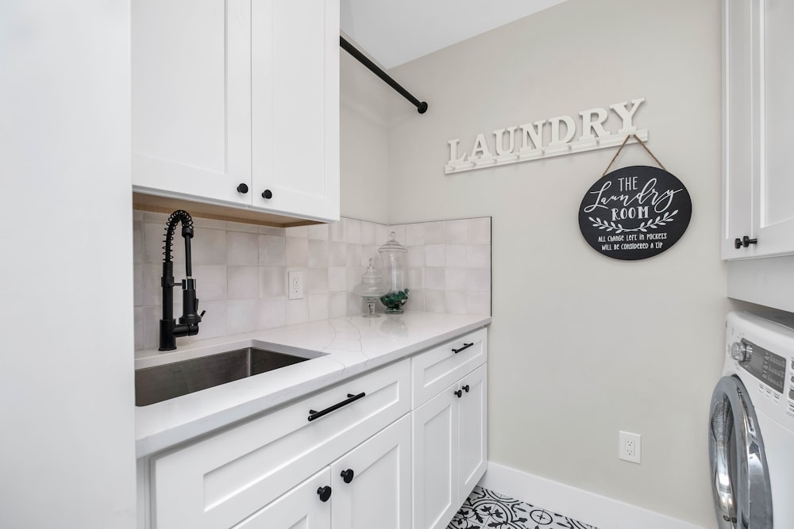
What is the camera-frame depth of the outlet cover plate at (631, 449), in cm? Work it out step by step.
Opposite edges: (629, 432), (629, 462)
Actual size across the line of sight ≈ 13.3 cm
Size in pixels = 462 - 432 = 30 px
Focal length ≈ 350 px
Depth = focal length * actual size / size in pixels = 350 * 13.3 / 30 = 155.2 cm
